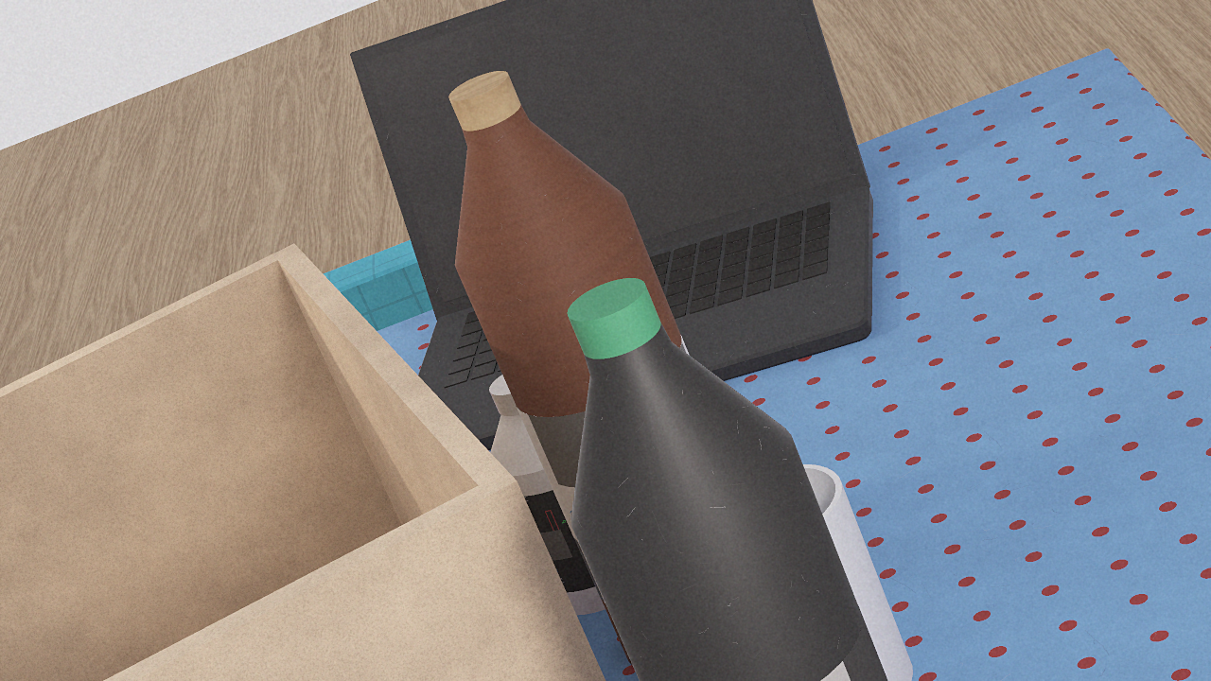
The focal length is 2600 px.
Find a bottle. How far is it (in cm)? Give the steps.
Location: (702, 516)
Endpoints: (580, 547), (801, 460)
Span in the image = √((801 − 580)² + (547 − 460)²) = 238 px
Actual span ≈ 8.6 cm
Distance from the camera = focal length × actual span / span in the image = 2600 × 8.6 / 238 = 93.9 cm
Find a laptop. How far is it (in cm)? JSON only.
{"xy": [683, 152], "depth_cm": 176.3}
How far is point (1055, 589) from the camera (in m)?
1.245
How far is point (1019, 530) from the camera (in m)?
1.305
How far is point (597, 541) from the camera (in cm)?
94.2
